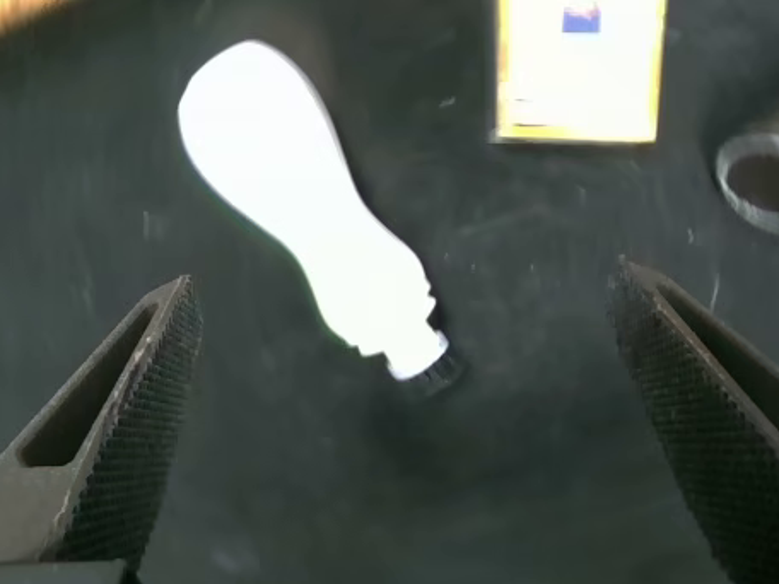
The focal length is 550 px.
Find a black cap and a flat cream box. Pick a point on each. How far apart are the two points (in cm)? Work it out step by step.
Black cap: pixel (433, 374), depth: about 23.2 cm
Flat cream box: pixel (579, 69), depth: about 21.3 cm
Difference in the image plane: about 13.2 cm
Depth difference = 23.2 - 21.3 = 1.9 cm
Total distance = sqrt(difference in the image plane^2 + depth difference^2) = sqrt(13.2^2 + 1.9^2) = 13.3 cm
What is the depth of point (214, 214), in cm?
23.2
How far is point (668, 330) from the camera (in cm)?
9.4
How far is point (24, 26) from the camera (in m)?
0.225
